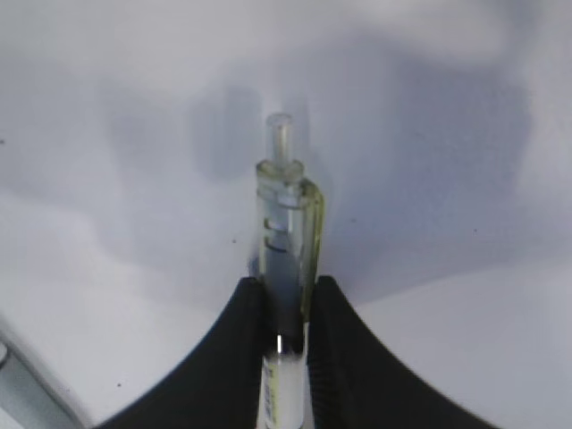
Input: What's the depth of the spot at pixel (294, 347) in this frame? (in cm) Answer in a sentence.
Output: The spot at pixel (294, 347) is at a depth of 11.7 cm.
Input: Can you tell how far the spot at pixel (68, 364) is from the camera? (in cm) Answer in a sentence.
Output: The range from the camera to the spot at pixel (68, 364) is 13.9 cm.
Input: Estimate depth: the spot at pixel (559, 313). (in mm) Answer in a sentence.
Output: In this image, the depth of the spot at pixel (559, 313) is roughly 127 mm.
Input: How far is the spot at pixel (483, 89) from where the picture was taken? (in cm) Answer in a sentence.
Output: Looking through the camera, the spot at pixel (483, 89) is about 9.6 cm away.
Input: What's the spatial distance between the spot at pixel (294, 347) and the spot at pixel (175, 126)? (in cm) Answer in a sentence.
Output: As the crow flies, the spot at pixel (294, 347) to the spot at pixel (175, 126) is 6.5 cm.
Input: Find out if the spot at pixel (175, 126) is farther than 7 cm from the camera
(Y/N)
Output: Y
